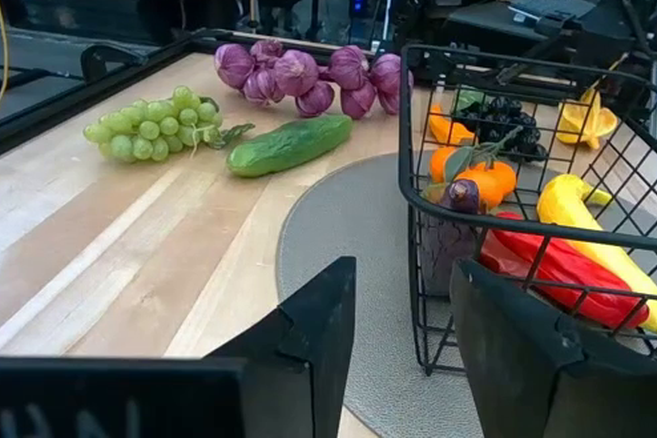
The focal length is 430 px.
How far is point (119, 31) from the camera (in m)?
2.64
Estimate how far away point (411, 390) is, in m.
0.25
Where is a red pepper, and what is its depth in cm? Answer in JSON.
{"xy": [568, 266], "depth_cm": 28.3}
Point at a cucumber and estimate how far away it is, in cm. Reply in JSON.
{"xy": [281, 149], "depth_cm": 42.1}
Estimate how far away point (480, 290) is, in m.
0.08
